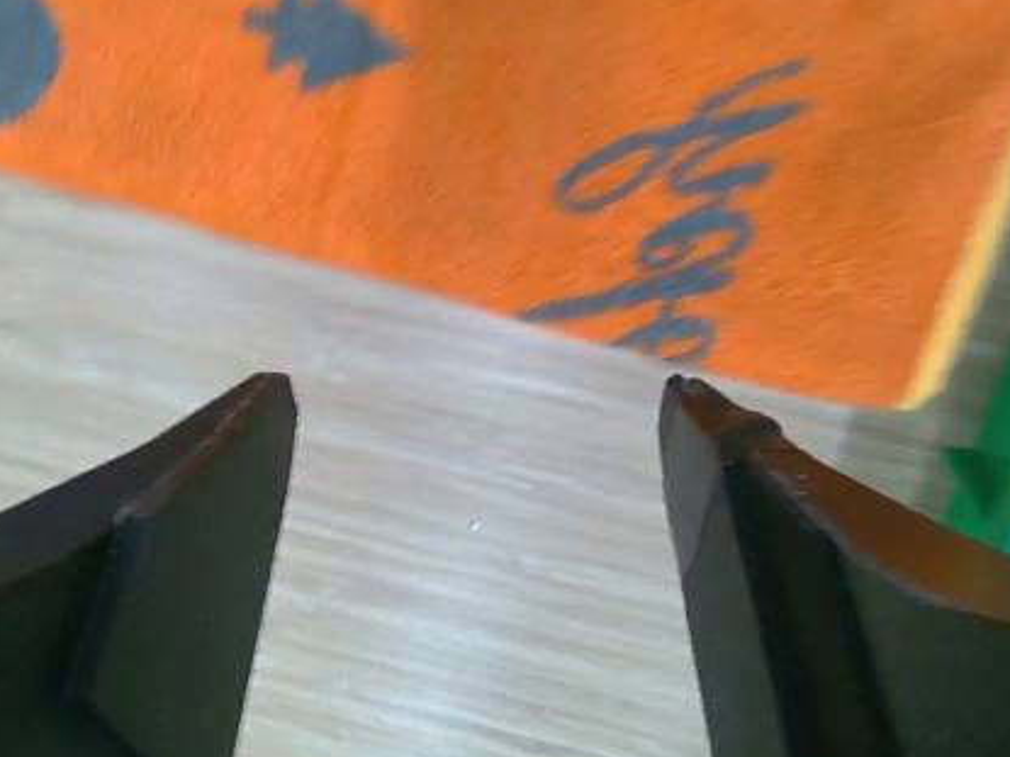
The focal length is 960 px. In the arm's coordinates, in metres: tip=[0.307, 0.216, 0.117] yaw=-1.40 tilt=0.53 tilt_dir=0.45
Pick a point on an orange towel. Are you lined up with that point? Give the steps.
Orange towel: at (565, 47)
Where the gripper would land: (541, 215)
Gap right in the image ≈ 0.004 m
Gap up in the image ≈ 0.042 m
Image right, in the arm's axes = (cos(yaw), sin(yaw)) = (cos(-1.40), sin(-1.40)) = (0.170, -0.985)
Image up, in the arm's axes = (-sin(yaw), cos(yaw)) = (0.985, 0.170)
Move = gap right * image right + gap up * image up = 0.004 * (0.170, -0.985) + 0.042 * (0.985, 0.170) = (0.042, 0.003) m
New position = tip + move = (0.307, 0.216) + (0.042, 0.003) = (0.349, 0.219) m
Length of the move = sqrt(0.042^2 + 0.003^2) = 0.042 m
Lined up (within 0.02 m)? 0.042 >= 0.02, so no
